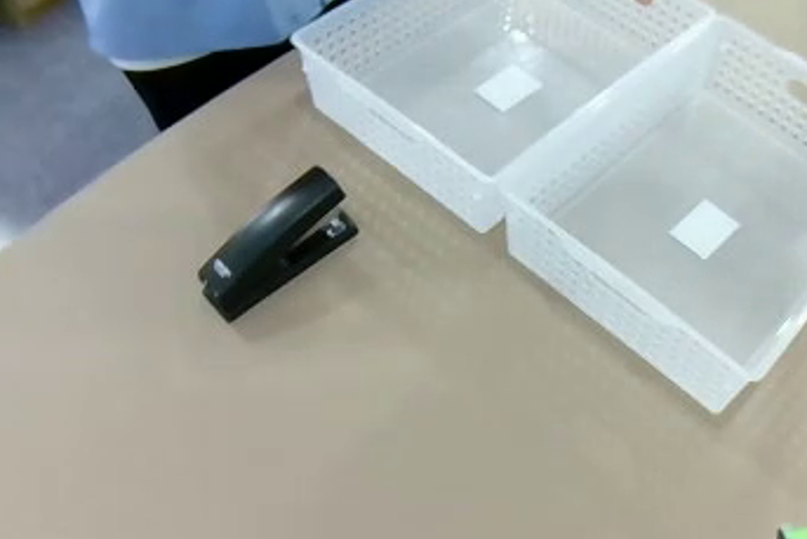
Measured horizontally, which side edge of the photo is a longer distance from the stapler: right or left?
right
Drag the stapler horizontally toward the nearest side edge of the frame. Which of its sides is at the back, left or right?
right
